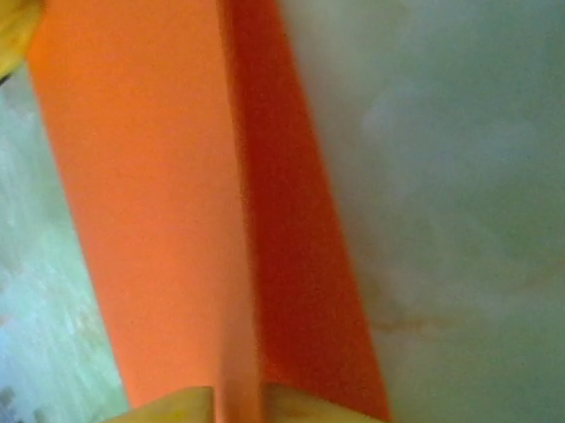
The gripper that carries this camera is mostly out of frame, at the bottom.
range to the sheet at pixel (141, 151) from gripper tips (inches):
2.1
